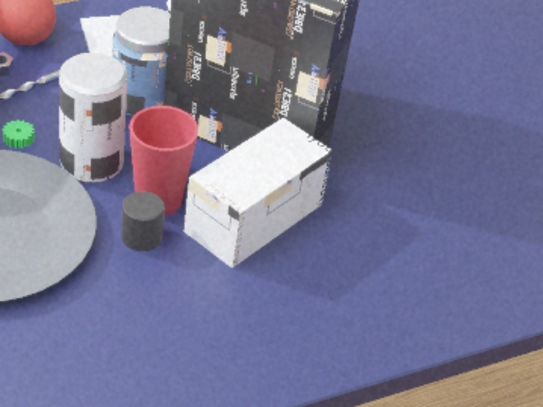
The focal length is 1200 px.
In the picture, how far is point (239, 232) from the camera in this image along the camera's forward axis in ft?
3.72

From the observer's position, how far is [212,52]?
1.21 meters

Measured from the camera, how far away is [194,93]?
1.26 m

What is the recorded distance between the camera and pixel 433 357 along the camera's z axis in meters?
1.11

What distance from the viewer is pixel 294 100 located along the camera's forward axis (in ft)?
3.94

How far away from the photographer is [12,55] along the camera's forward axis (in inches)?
53.74

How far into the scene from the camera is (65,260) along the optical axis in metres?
1.13

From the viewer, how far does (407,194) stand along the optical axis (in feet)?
4.17

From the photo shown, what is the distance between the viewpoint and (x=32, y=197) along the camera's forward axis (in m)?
1.20
